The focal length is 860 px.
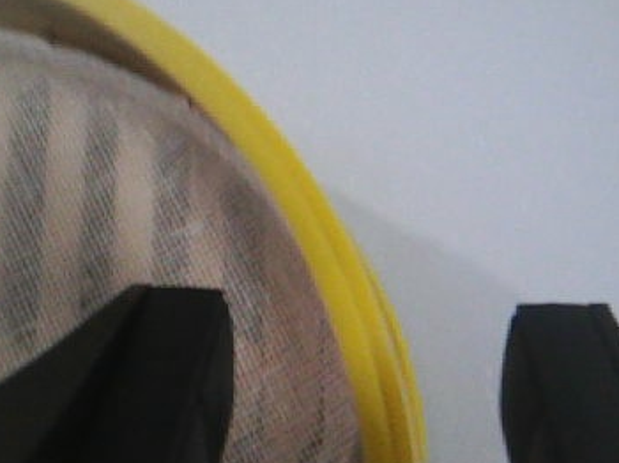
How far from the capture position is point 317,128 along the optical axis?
26.7 cm

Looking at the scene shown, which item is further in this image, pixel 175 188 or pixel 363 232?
pixel 363 232

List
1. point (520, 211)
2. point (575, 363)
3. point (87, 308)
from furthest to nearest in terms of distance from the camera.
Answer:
point (520, 211), point (87, 308), point (575, 363)

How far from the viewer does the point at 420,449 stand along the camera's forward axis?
0.242m

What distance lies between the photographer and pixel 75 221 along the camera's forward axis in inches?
9.30

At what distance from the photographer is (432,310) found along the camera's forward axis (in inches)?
10.04

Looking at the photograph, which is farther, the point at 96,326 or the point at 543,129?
the point at 543,129

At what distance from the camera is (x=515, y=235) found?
254 mm

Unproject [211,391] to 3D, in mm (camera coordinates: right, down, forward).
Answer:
(-11, 18, 100)

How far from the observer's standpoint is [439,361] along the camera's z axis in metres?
0.253

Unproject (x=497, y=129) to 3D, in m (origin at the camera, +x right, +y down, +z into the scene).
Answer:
(0.057, -0.031, 0.259)

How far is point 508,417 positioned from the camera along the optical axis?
0.111 meters

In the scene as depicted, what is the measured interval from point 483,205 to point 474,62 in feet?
0.148

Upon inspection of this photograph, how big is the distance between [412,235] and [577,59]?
0.245ft

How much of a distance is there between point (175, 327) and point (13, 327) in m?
0.142

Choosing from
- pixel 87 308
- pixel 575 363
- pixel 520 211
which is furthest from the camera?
pixel 520 211

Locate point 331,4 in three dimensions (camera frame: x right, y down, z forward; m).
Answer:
(0.007, -0.072, 0.272)

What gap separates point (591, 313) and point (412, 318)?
0.147 m

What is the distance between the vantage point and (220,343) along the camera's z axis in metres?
0.107

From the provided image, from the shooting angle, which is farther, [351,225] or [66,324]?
[351,225]

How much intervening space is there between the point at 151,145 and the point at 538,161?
11.3cm

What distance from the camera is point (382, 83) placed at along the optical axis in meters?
0.266
